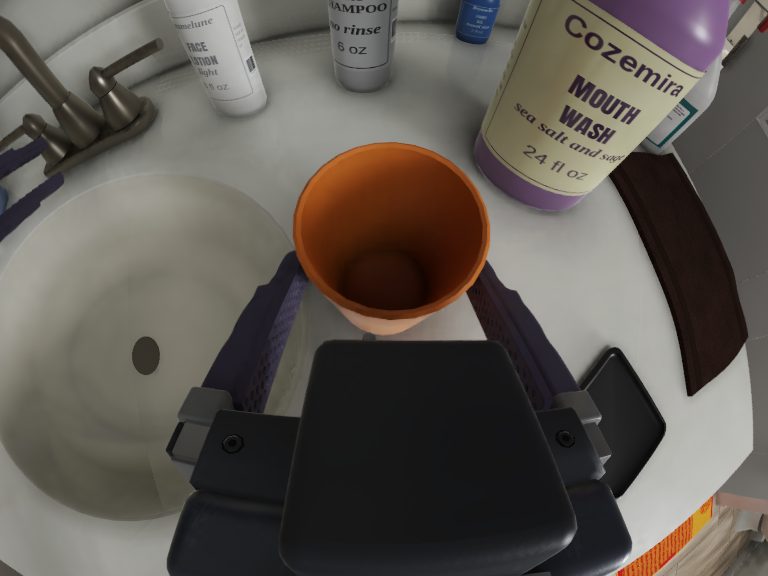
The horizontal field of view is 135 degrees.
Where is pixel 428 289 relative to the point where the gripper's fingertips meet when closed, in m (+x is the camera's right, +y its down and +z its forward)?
(0.026, 0.012, 0.028)

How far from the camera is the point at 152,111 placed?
0.238m

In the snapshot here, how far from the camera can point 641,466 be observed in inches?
6.61

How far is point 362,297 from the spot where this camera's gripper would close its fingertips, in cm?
3.9

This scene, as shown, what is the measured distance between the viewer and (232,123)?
24.0cm

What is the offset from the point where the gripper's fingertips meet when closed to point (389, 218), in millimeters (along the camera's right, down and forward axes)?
(2, -27, 6)

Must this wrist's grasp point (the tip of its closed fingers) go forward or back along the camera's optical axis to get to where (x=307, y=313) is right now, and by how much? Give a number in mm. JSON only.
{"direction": "forward", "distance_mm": 38}

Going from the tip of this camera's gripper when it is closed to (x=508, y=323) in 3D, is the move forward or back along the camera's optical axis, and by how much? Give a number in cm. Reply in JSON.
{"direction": "back", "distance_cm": 5.7}

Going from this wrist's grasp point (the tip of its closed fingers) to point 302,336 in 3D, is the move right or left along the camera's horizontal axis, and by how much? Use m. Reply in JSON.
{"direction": "left", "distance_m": 0.055}

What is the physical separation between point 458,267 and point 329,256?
0.212ft

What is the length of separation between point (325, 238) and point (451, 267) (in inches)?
2.38

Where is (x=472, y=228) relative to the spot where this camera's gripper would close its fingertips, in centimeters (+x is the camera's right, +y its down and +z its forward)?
(3.4, -1.2, -4.4)

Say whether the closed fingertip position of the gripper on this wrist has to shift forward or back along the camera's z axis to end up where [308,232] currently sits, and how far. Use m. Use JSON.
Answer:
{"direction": "back", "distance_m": 0.045}

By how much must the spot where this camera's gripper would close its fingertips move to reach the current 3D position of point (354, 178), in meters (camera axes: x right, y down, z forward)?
(-0.014, -0.036, -0.033)

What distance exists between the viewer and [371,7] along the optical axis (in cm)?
16.6

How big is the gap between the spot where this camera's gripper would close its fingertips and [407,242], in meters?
0.033

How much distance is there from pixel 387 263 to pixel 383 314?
10.6 centimetres

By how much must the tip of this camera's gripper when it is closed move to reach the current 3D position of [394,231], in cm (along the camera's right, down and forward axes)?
(0.5, -2.2, 1.9)

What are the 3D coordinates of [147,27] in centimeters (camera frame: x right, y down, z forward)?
(-25.0, -27.5, 20.0)

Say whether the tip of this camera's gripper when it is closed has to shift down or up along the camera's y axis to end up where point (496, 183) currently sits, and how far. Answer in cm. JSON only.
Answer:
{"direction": "up", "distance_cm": 6.5}
